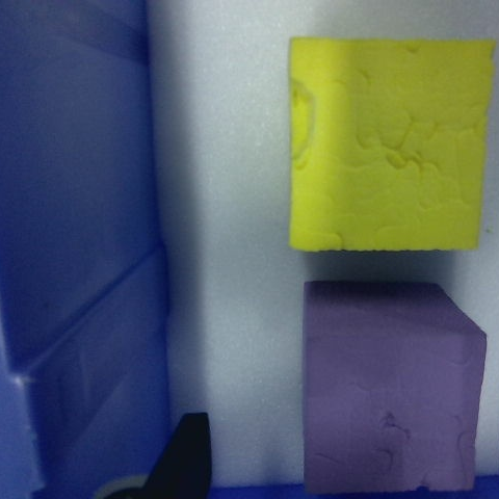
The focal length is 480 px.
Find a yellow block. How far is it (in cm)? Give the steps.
Position in the image: (390, 111)
Opposite edges: (389, 250), (392, 41)
Apparent size = sqrt((392 - 389)**2 + (250 - 41)**2) = 209 px
True size ~ 6.0 cm
Depth = focal length * true size / apparent size = 480 * 6.0 / 209 = 13.8 cm
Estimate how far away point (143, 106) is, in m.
0.187
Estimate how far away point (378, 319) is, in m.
0.171
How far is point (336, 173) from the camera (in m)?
0.142
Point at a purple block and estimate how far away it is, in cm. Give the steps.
Position in the image: (394, 363)
Opposite edges: (305, 387), (480, 387)
Apparent size = 480 - 305 = 175 px
True size ~ 6.0 cm
Depth = focal length * true size / apparent size = 480 * 6.0 / 175 = 16.5 cm
